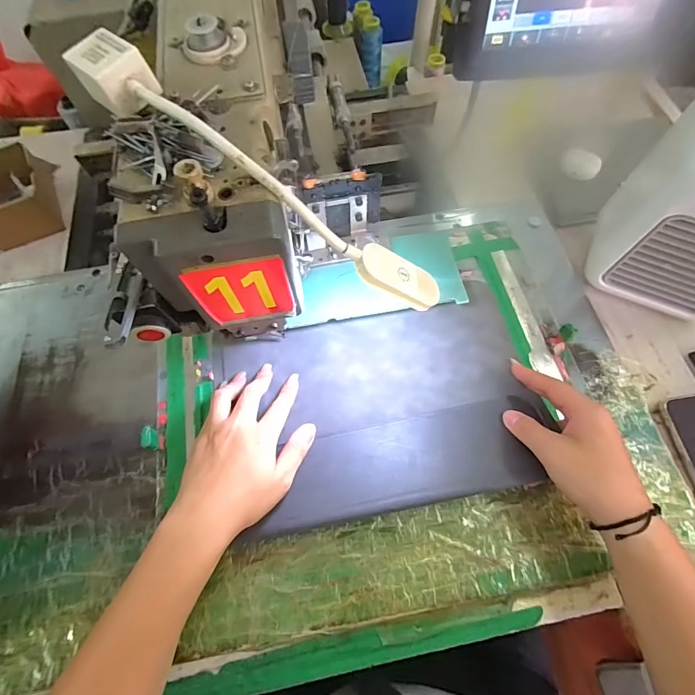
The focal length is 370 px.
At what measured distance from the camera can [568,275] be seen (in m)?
0.480

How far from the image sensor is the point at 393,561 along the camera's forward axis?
35.7cm

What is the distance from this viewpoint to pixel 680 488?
1.236 ft

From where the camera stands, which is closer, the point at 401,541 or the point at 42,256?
the point at 401,541

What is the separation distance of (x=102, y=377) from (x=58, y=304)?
0.126m

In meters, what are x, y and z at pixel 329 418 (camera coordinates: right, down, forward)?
(-0.019, 0.077, 0.402)

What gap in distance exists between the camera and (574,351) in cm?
44.4

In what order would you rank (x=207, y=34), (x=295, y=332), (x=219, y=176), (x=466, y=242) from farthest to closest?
(x=466, y=242)
(x=295, y=332)
(x=207, y=34)
(x=219, y=176)

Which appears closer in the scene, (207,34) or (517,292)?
(207,34)

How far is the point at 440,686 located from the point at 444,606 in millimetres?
128

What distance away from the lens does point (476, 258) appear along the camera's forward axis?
0.490 m

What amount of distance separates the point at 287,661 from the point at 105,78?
0.484 m

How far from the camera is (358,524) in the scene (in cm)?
37.4

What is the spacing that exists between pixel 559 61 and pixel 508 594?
51.8 centimetres

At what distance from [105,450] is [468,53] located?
0.552 metres

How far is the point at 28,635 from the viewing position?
34.2 centimetres

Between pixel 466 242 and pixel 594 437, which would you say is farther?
pixel 466 242

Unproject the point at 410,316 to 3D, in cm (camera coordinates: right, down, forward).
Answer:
(7.7, -3.8, 45.7)

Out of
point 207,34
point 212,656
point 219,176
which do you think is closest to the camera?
point 219,176

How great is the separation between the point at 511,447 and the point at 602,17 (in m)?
0.412

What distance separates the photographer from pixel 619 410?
41.1 centimetres

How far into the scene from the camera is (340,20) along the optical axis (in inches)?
28.94

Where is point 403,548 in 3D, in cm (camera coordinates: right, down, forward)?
(5.4, 19.6, 36.2)
